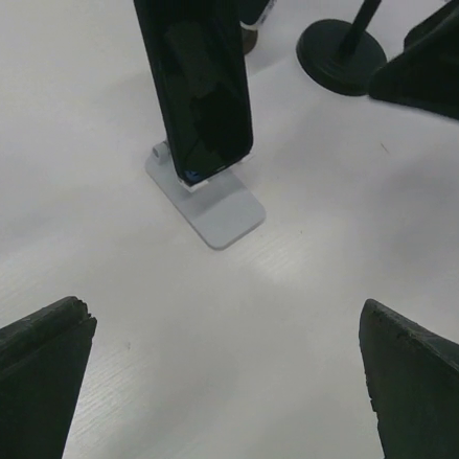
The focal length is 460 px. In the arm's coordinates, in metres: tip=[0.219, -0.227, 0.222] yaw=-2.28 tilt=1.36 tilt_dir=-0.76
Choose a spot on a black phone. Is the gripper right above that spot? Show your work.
Black phone: at (192, 37)
Spot straight below the gripper: (167, 404)
Gap right in the image ≈ -0.012 m (as if seen from straight overhead; perspective puts the point's pixel right of the landing spot)
Gap up in the image ≈ 0.212 m
Image right, in the arm's axes = (cos(yaw), sin(yaw)) = (cos(-2.28), sin(-2.28)) = (-0.651, -0.759)
Image up, in the arm's axes = (-sin(yaw), cos(yaw)) = (0.759, -0.651)
Move = gap right · image right + gap up · image up = -0.012 · (-0.651, -0.759) + 0.212 · (0.759, -0.651) = (0.169, -0.129) m
New position = tip + move = (0.219, -0.227) + (0.169, -0.129) = (0.388, -0.356) m
Length of the move = √(0.169² + (-0.129)²) = 0.213 m
Lined up (within 0.02 m)? 0.213 ≥ 0.02, so no
